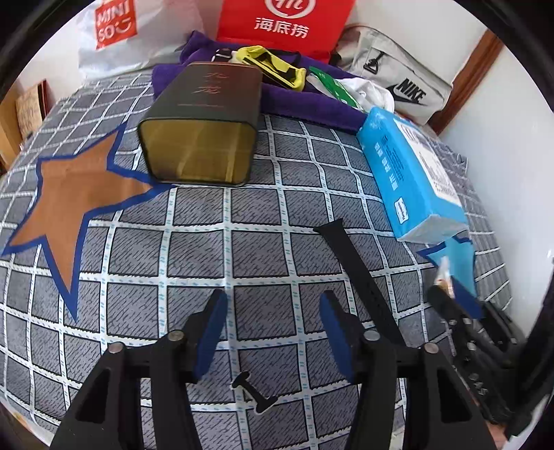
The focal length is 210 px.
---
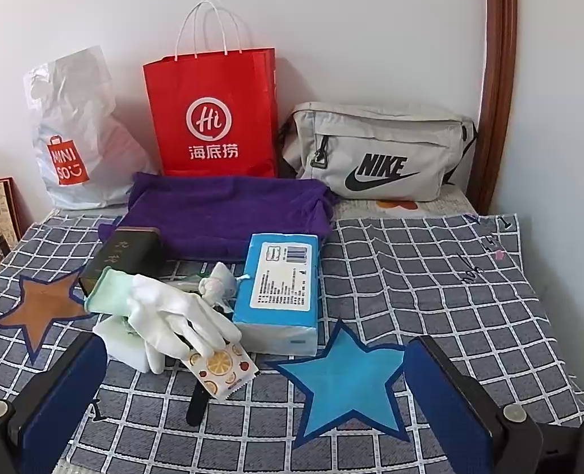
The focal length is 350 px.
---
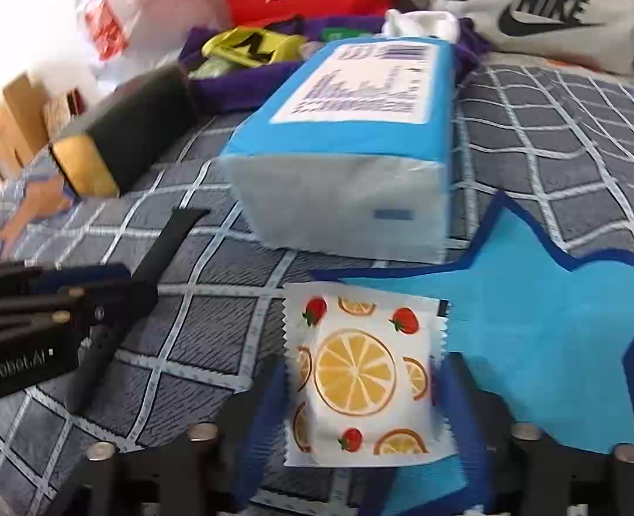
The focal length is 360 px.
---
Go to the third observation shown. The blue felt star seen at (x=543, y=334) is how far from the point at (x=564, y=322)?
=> Just about 0.011 m.
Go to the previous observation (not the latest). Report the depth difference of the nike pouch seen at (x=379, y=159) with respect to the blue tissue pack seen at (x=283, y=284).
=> The gap is 0.225 m.
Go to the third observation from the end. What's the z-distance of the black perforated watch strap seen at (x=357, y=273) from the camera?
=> The camera is 0.157 m from the black perforated watch strap seen at (x=357, y=273).
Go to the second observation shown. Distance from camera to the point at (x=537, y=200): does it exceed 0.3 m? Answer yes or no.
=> Yes.
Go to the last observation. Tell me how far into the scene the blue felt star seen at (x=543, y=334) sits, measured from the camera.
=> 0.111 m or so.
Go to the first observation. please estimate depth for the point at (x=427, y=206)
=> Around 0.143 m.
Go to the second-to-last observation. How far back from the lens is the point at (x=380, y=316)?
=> I'd estimate 0.422 m.
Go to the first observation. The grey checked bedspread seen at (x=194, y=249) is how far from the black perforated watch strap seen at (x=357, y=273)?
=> About 0.121 m apart.
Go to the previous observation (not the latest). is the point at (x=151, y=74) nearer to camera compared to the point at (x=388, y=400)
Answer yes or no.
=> No.
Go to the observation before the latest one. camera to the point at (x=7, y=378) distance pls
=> The depth is 0.308 m.
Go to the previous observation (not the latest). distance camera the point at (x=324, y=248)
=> It's roughly 0.545 m from the lens.
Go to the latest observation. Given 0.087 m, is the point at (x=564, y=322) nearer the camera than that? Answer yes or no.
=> No.
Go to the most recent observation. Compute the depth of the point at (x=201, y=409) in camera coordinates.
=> Somewhere near 0.125 m.
